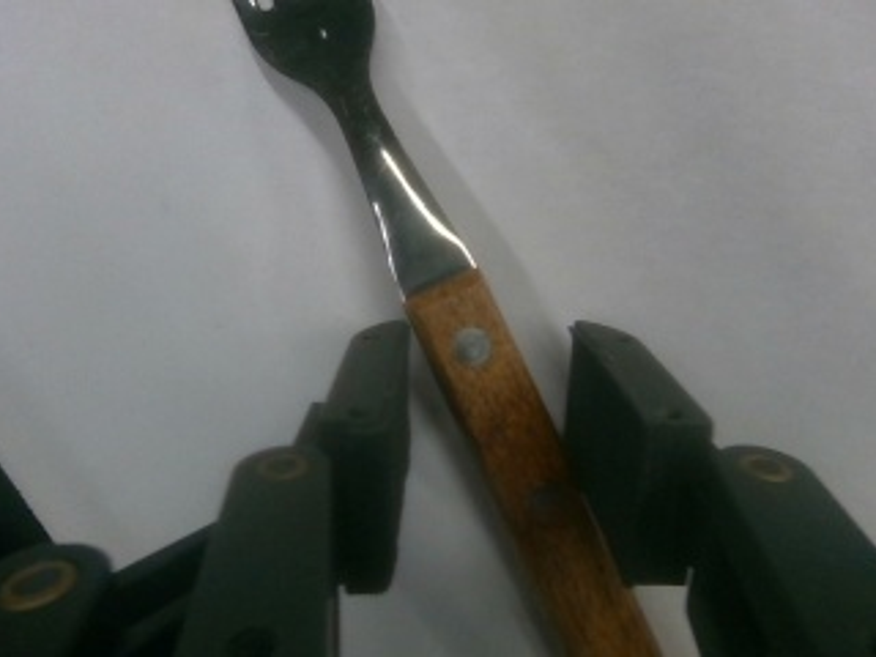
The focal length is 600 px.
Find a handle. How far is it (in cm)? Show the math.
Location: (455, 318)
Opposite edges: (493, 493), (565, 460)
Apparent size = √((565 − 493)² + (493 − 460)²) = 79 px
Actual size ≈ 1.2 cm
Distance = focal length × actual size / apparent size = 600 × 1.2 / 79 = 9.1 cm
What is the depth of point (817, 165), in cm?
11.7
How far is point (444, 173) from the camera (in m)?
0.115
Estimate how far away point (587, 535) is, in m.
0.087
